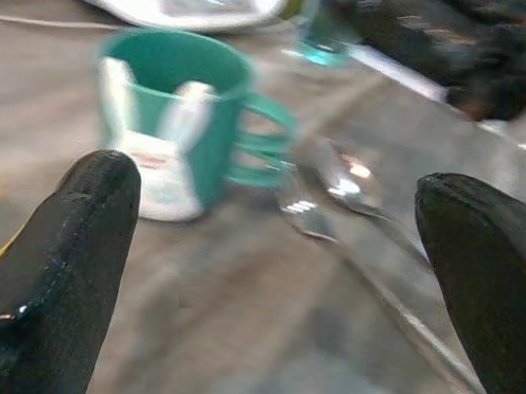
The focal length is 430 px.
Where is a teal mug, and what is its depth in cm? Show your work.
Location: (185, 160)
Edges: (104, 145), (253, 88)
Span in pixels = √((253 - 104)² + (145 - 88)²) = 160 px
Real span ≈ 8.3 cm
Depth = focal length × real span / span in pixels = 430 × 8.3 / 160 = 22.3 cm
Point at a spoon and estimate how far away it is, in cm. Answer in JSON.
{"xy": [347, 179], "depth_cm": 31.9}
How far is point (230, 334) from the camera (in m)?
0.207
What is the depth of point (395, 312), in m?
0.242
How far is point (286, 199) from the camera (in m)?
0.297
